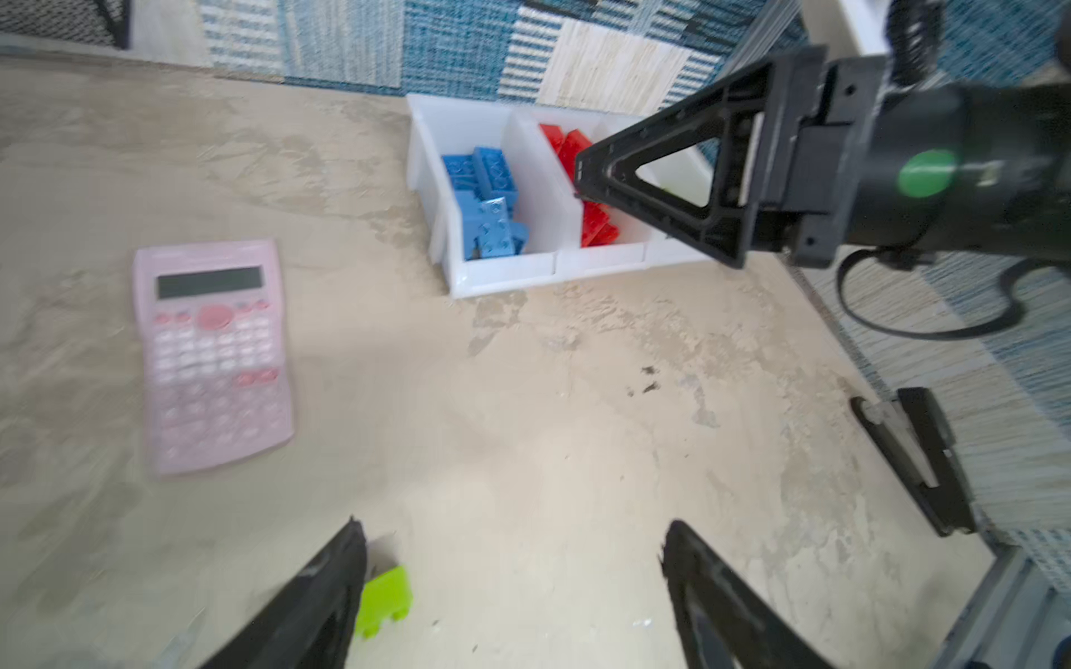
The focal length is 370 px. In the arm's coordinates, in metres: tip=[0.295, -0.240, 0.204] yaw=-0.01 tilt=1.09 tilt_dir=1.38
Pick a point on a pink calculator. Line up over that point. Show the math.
Pink calculator: pixel (213, 353)
Going straight down, the gripper lands at: (414, 571)
Offset right in the picture ~ -0.149 m
Offset up in the picture ~ 0.115 m
Picture right, in the arm's axes = (cos(yaw), sin(yaw)) = (cos(-0.01), sin(-0.01)) = (1.000, -0.010)
Picture up, in the arm's axes = (-sin(yaw), cos(yaw)) = (0.010, 1.000)
Move = offset right * picture right + offset up * picture up = -0.149 * (1.000, -0.010) + 0.115 * (0.010, 1.000) = (-0.148, 0.116) m
New position = tip + move = (0.295, -0.240) + (-0.148, 0.116) = (0.147, -0.124) m
Distance to move = sqrt((-0.148)**2 + 0.116**2) = 0.188 m
Lined up before the move (within 0.02 m)? 0.188 >= 0.02, so no
